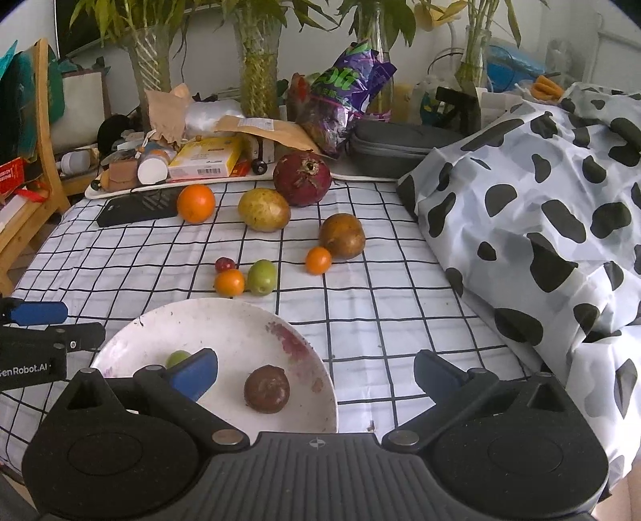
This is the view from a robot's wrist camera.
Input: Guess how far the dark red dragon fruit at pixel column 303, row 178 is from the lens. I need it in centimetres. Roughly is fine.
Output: Roughly 35 cm
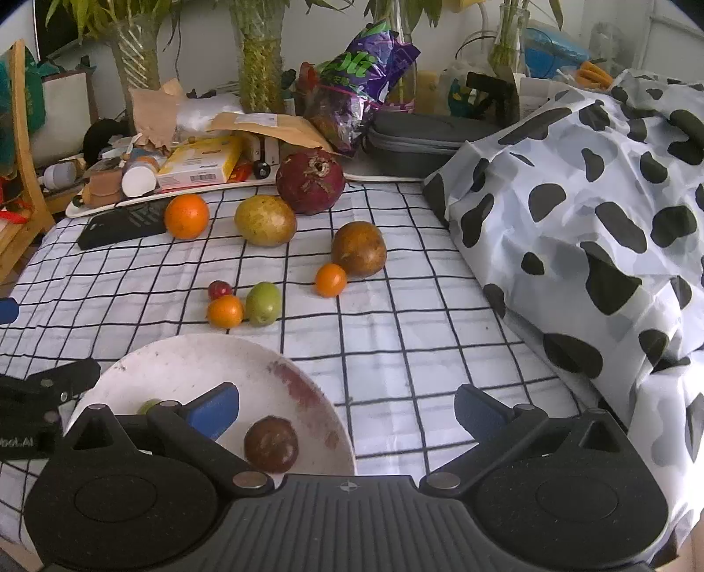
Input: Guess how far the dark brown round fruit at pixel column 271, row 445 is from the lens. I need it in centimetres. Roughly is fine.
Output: Roughly 17 cm
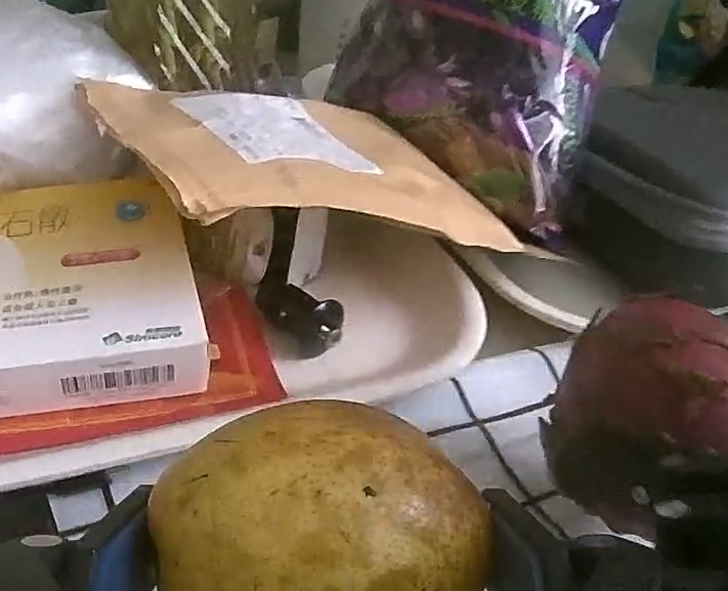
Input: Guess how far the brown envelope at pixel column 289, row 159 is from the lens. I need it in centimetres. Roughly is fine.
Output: Roughly 25 cm
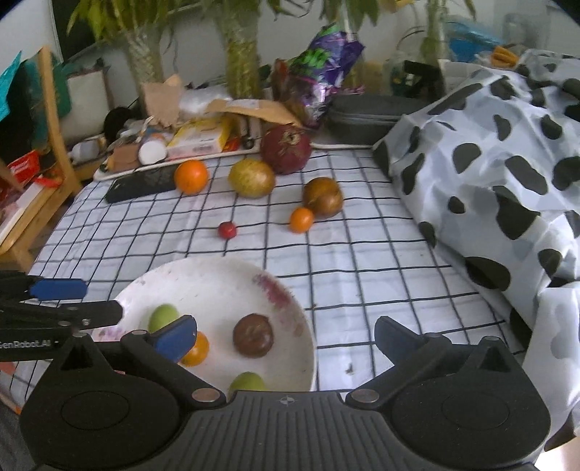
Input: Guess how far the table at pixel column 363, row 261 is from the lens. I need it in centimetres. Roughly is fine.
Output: Roughly 27 cm
